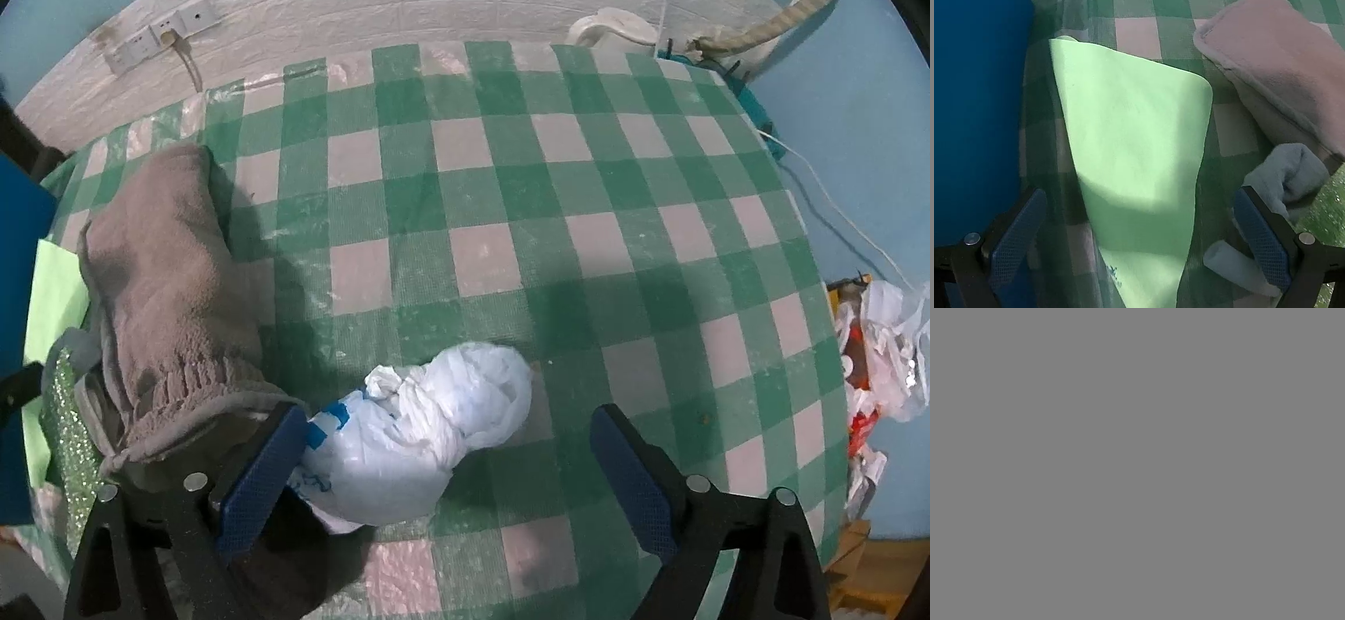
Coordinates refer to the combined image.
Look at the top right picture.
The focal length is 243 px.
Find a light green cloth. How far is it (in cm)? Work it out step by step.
Pixel: (1136, 137)
Edge pixels: (1080, 190), (1200, 164)
Apparent size = √((1200 − 1080)² + (190 − 164)²) = 123 px
True size ≈ 7.3 cm
Distance = focal length × true size ÷ apparent size = 243 × 7.3 ÷ 123 = 14.4 cm
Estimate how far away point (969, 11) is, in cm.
10.3
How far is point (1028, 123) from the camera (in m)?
0.162
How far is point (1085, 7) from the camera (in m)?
0.172
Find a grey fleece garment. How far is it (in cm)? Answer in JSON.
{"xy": [1302, 94], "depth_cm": 13.2}
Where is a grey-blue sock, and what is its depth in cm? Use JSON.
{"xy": [1285, 176], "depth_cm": 10.6}
